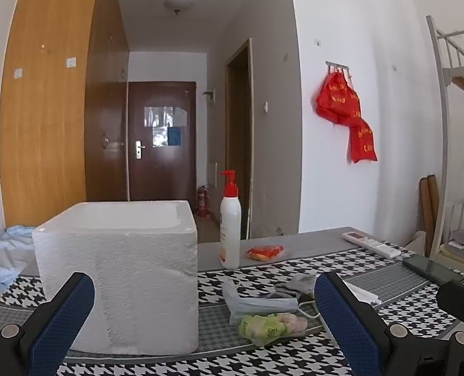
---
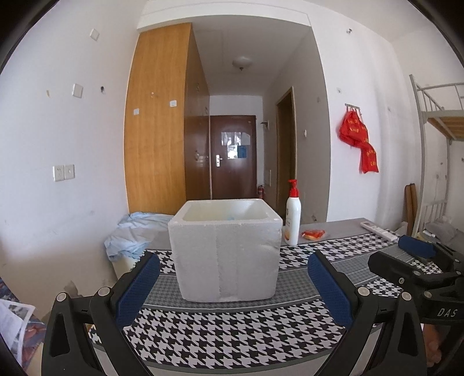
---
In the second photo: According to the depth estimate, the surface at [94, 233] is 3.1 ft from the camera.
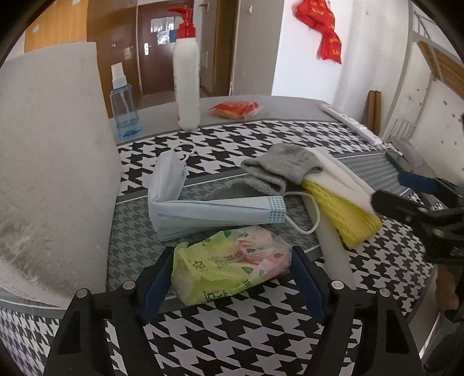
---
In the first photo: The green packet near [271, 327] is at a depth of 0.9 ft.
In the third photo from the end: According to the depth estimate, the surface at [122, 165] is 10.5 ft from the camera.
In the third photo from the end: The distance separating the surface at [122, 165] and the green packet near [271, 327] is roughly 10.8 ft.
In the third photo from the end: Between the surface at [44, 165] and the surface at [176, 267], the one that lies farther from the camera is the surface at [44, 165].
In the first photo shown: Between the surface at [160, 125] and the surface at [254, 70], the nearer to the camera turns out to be the surface at [254, 70].
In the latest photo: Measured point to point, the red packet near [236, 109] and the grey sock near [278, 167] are 0.6 ft apart.
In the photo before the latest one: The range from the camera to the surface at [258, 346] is 0.6 ft.
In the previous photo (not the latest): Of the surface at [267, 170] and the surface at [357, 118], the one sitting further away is the surface at [267, 170].
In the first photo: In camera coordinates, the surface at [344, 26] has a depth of 5.2 ft.
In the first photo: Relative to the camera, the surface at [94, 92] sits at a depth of 4.9 ft.
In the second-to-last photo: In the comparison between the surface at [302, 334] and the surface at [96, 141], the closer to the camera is the surface at [302, 334].
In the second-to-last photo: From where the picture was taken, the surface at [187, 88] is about 4.5 ft away.
